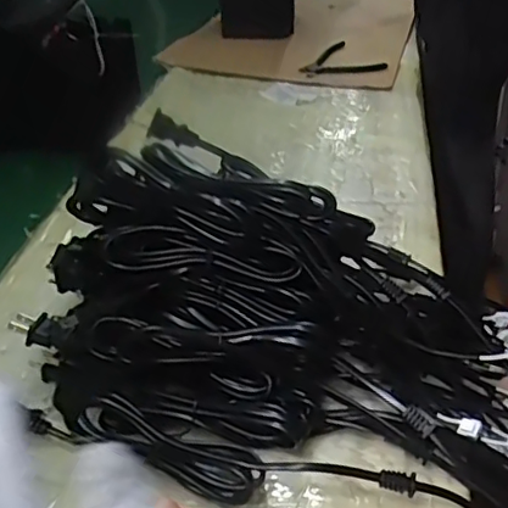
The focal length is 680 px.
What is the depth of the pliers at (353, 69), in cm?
114.9
